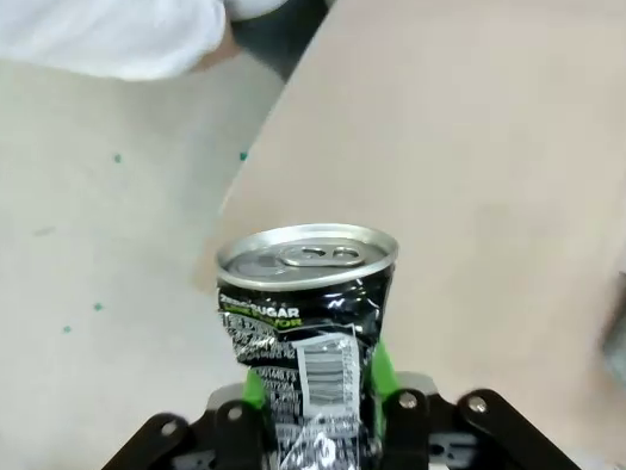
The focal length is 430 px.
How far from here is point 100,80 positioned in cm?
101.8

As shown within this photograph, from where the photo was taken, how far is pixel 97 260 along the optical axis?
110.7cm

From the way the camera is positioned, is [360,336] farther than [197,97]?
No

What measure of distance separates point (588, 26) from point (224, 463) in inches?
13.21

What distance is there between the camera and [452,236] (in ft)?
0.875

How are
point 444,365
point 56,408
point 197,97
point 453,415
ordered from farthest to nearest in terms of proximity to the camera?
point 56,408 > point 197,97 > point 444,365 > point 453,415

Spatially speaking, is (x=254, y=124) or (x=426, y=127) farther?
(x=254, y=124)

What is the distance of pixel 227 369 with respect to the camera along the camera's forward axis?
47.14 inches

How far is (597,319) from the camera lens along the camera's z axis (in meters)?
0.293

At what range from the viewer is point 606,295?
0.949 feet

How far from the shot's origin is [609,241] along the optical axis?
0.916ft

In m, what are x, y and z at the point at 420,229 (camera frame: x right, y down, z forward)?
(0.067, -0.003, 0.264)

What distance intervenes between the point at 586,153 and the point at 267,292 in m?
0.270

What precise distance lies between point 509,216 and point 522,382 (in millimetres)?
134

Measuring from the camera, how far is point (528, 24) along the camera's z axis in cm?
23.9

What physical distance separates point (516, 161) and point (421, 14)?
4.38 inches

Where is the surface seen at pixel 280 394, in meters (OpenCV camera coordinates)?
(-0.008, 0.042, 0.108)

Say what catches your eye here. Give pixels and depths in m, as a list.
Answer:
- dark can [311,358]: 0.105 m
